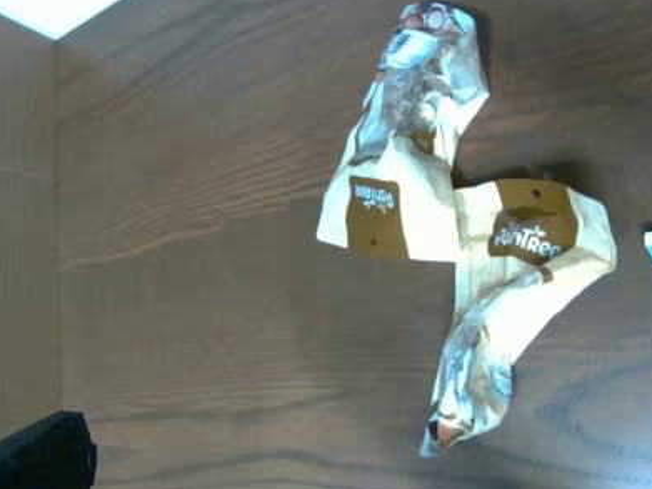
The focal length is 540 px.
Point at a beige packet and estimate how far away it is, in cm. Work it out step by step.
Location: (389, 199)
Opposite edges: (385, 254), (433, 2)
Size in the image = √((433 - 385)² + (254 - 2)²) = 257 px
True size ≈ 22.1 cm
Depth = focal length · true size / size in the image = 540 · 22.1 / 257 = 46.4 cm
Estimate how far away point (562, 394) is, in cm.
39.7
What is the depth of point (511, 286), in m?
0.366
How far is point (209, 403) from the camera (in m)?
0.562
